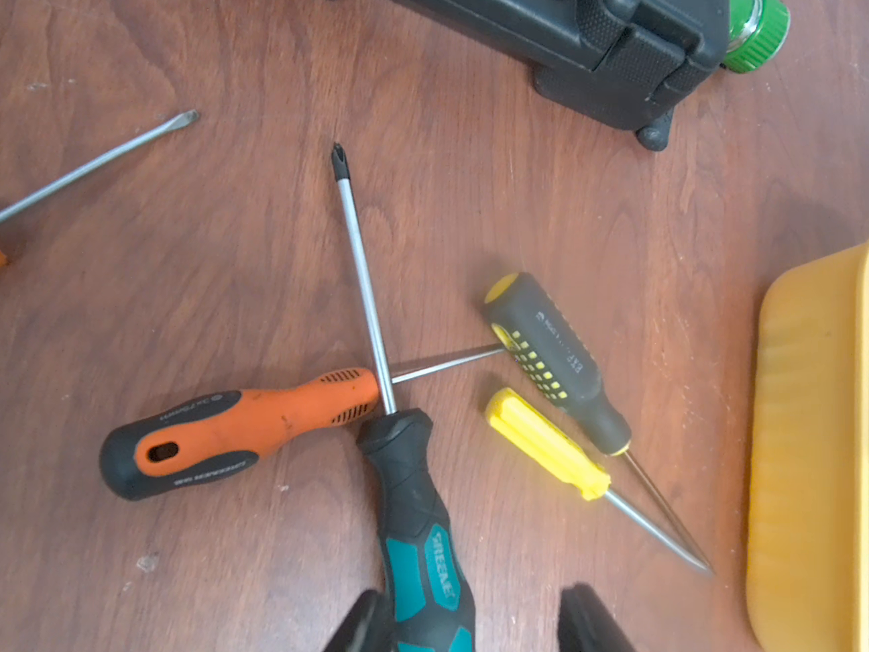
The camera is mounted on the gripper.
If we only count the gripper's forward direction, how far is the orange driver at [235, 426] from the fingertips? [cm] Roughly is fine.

5 centimeters

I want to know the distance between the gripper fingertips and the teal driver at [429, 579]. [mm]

69 millimeters

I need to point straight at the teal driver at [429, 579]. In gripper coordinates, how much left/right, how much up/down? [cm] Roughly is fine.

2 centimeters left, 5 centimeters down

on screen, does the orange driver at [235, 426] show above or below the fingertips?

above

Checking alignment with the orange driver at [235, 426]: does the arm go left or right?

left

